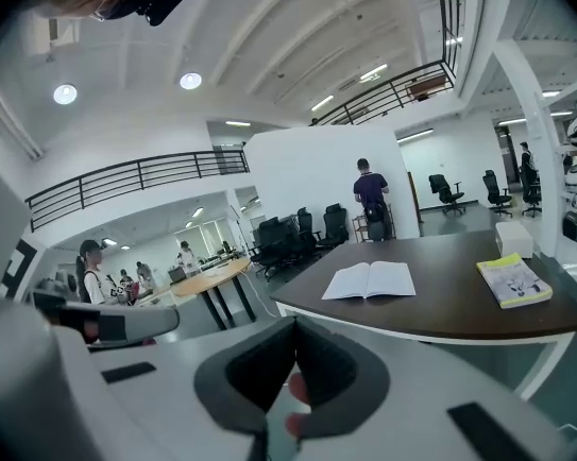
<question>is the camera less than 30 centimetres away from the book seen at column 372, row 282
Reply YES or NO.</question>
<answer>NO</answer>
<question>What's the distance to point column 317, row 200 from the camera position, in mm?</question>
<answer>~3557 millimetres</answer>
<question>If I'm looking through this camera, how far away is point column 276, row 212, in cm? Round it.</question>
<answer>~453 centimetres</answer>
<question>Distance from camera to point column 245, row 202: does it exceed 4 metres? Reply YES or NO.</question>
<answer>YES</answer>
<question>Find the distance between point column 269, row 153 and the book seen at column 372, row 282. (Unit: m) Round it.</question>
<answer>~4.34 metres</answer>
